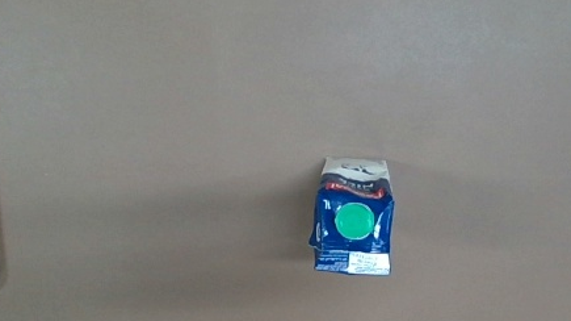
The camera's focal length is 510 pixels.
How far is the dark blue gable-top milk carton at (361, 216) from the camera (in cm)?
46.2
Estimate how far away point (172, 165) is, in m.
0.64
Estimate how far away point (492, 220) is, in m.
0.65
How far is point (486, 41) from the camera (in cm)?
60.1
